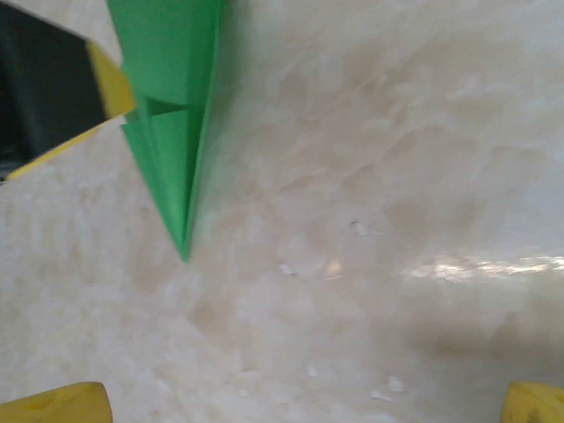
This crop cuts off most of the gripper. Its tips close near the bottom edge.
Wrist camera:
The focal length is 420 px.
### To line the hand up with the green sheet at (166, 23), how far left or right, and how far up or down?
8.2 cm to the left / 8.3 cm up

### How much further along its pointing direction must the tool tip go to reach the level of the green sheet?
21.5 cm

